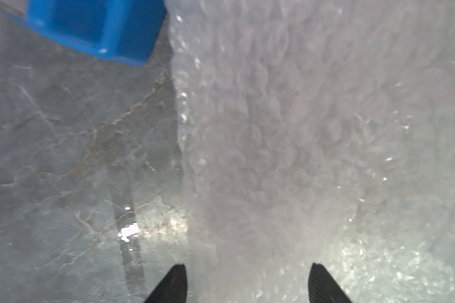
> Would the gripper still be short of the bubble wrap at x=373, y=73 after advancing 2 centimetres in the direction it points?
Yes
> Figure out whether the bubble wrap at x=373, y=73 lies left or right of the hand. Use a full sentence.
To grasp the bubble wrap at x=373, y=73, the jaws have to slide right.
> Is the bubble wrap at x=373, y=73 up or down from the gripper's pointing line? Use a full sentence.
In the gripper's own frame, pointing straight at the bubble wrap at x=373, y=73 requires the gripper to move up.
